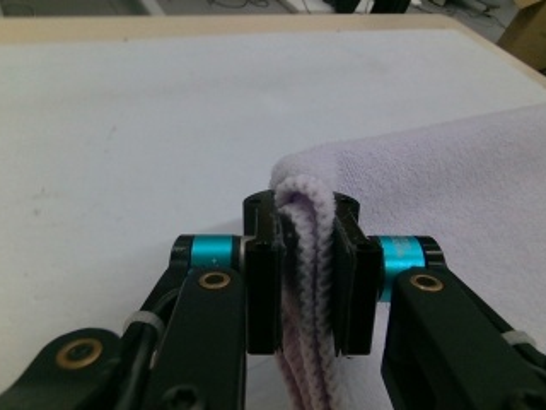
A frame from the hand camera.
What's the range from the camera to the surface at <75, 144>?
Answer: About 181 mm
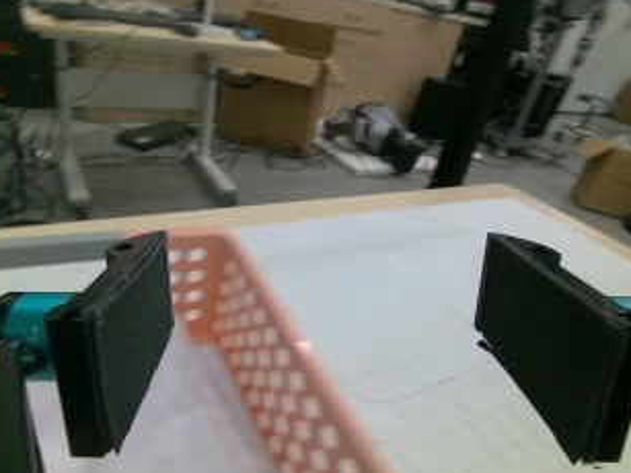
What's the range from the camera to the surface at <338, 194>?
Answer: About 2176 mm
